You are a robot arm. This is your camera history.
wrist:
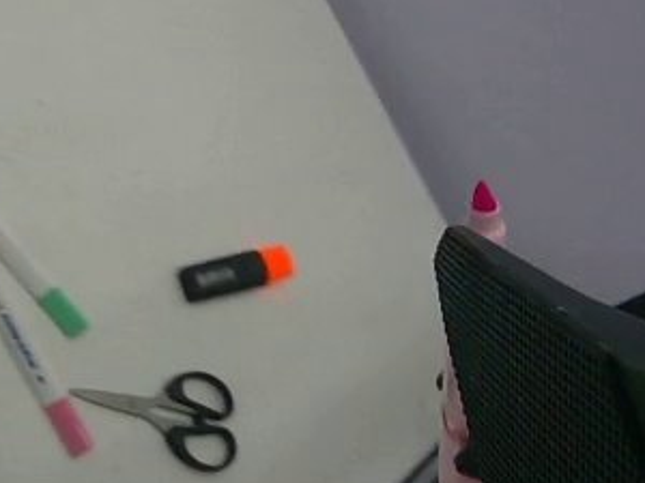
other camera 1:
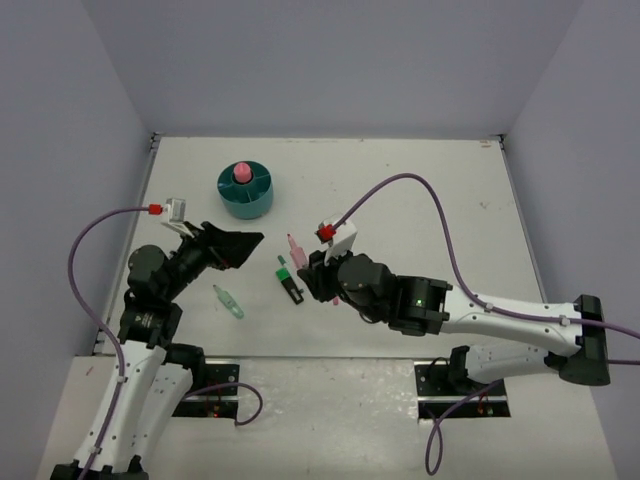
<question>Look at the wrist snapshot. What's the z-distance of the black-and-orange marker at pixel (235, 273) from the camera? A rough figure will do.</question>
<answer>23 inches, roughly.</answer>
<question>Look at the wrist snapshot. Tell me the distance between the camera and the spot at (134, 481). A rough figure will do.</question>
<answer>The camera is 18 inches from the spot at (134, 481).</answer>
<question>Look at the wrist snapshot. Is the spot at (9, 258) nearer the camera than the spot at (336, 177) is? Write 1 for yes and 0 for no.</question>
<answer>1</answer>
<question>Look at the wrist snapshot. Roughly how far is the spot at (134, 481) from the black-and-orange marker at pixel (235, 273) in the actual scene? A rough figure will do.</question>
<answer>approx 6 inches</answer>
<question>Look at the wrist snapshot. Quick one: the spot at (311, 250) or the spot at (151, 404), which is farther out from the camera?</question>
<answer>The farther one is the spot at (311, 250).</answer>
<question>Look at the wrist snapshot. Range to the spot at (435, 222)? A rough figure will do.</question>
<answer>That's 35 inches.</answer>
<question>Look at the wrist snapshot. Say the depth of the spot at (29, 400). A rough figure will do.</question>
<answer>The spot at (29, 400) sits about 17 inches away.</answer>
